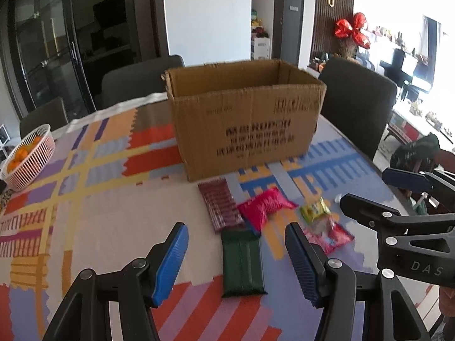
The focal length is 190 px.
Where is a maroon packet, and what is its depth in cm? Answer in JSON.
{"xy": [220, 207], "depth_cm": 27.8}
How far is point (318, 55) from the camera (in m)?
2.074
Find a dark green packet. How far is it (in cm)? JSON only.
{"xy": [242, 265], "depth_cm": 21.8}
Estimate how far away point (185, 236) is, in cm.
11.4
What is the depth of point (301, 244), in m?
0.091
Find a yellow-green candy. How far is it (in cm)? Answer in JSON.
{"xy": [314, 210], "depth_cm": 26.5}
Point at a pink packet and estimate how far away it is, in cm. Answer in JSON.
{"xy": [266, 207], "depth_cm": 25.5}
